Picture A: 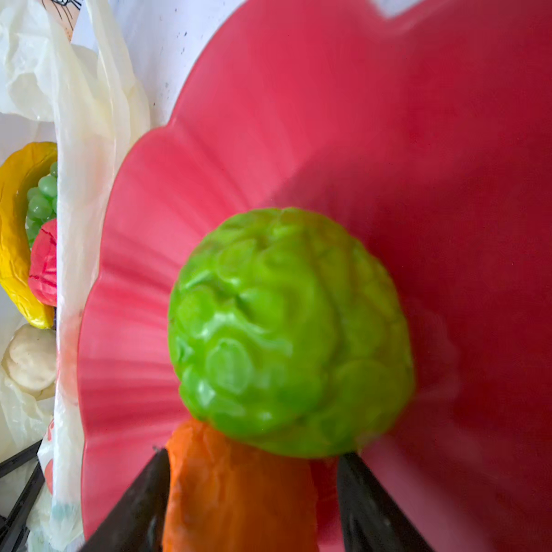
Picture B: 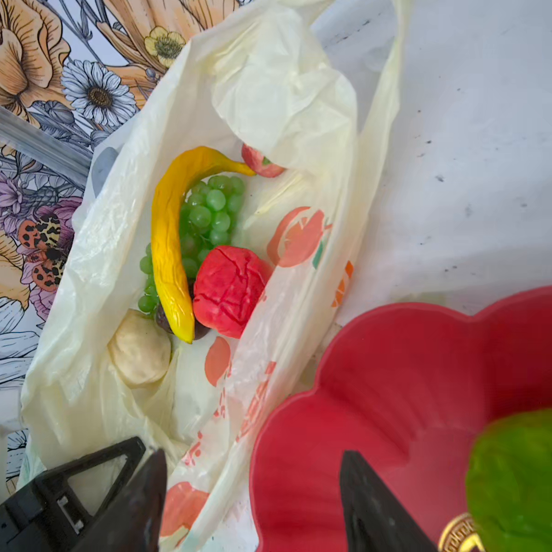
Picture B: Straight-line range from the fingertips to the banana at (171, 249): 20 cm.
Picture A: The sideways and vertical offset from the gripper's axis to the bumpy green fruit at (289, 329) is 1 cm to the right and 5 cm up.
